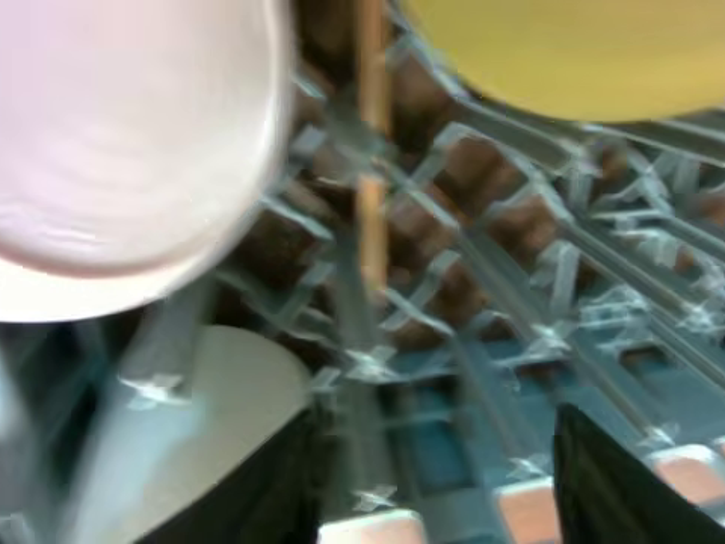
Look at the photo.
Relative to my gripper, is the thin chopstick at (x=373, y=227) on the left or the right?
Left.
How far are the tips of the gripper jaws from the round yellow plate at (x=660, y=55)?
Approximately 8.1 cm.
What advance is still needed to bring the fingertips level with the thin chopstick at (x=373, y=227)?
Approximately 9.7 cm.
